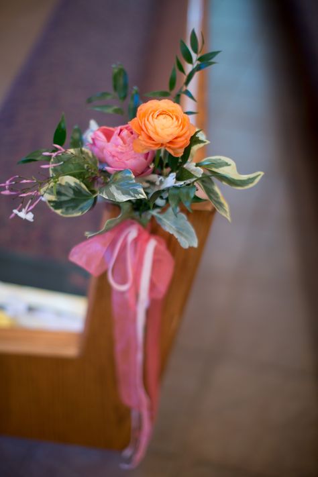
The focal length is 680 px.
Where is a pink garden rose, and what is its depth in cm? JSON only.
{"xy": [120, 150], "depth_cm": 73.0}
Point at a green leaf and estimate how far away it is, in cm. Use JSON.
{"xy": [229, 172], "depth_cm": 76.4}
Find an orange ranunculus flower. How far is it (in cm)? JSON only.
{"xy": [162, 127], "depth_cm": 69.3}
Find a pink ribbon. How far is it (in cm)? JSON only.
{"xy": [133, 318], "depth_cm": 95.8}
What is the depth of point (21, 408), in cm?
120.8
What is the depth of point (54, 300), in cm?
120.2
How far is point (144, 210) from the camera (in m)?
0.817
